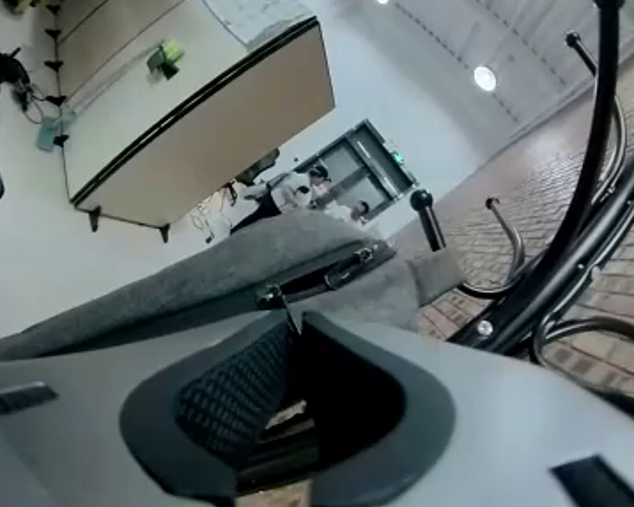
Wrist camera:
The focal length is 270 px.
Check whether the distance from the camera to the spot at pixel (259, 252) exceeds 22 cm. no
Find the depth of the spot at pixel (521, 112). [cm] 370.9 cm
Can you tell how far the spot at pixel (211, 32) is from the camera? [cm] 104.4 cm
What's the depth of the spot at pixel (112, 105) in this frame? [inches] 45.5 in
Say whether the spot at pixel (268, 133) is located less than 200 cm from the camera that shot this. yes
